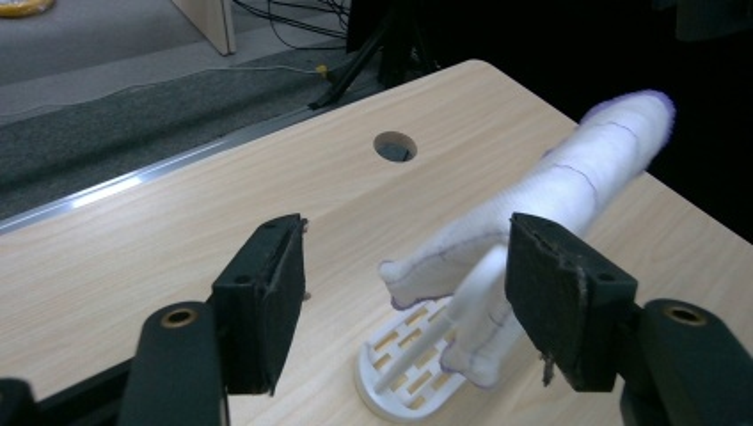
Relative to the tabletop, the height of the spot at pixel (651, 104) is 19.9 cm.
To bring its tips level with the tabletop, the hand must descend 19.6 cm.
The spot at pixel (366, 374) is 2.6 cm above the tabletop.
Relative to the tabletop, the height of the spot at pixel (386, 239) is 0.0 cm.
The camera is 28.8 cm above the tabletop.
